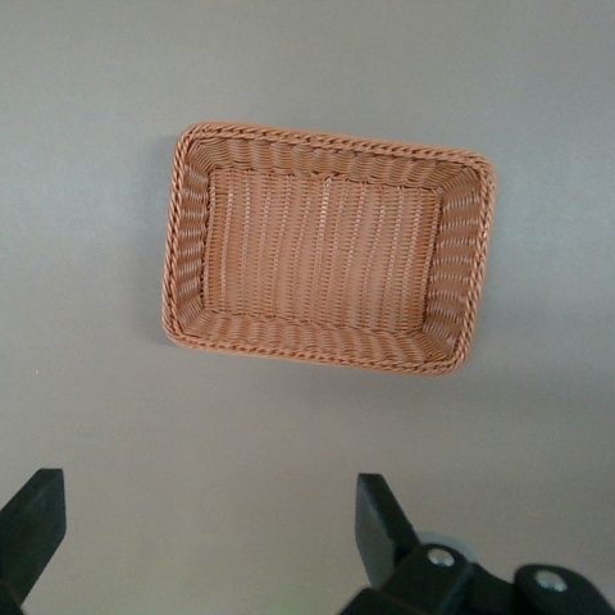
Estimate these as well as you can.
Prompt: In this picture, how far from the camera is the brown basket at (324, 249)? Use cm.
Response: 59.8 centimetres

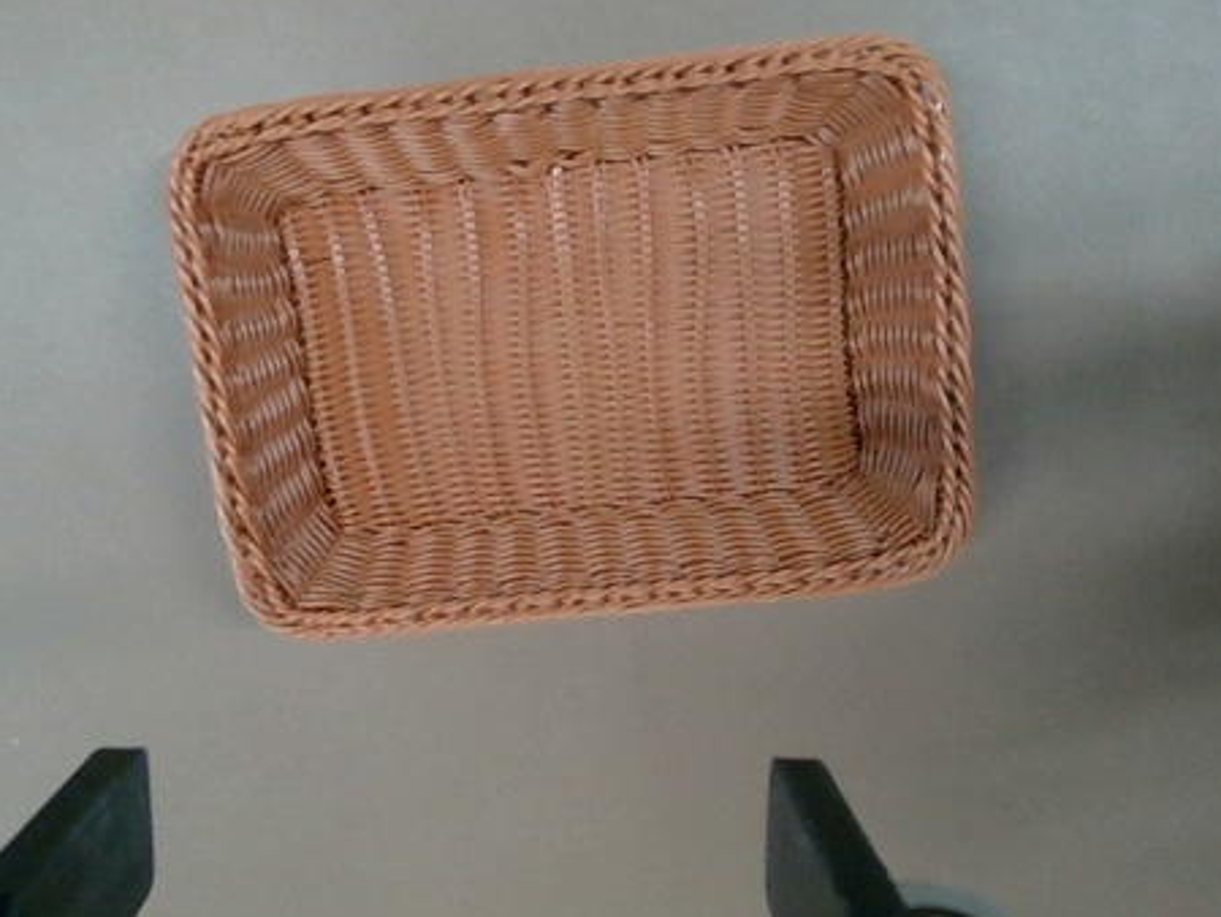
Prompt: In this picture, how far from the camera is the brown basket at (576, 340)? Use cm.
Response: 53.2 centimetres

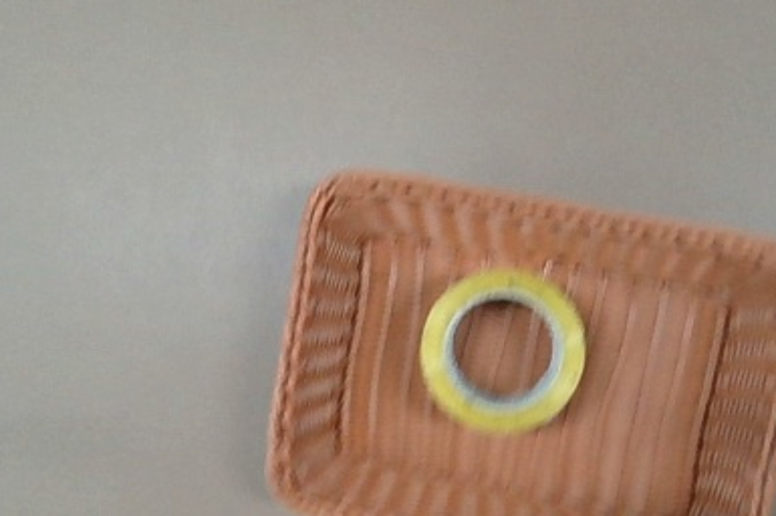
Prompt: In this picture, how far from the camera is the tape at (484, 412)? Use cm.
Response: 55.1 centimetres

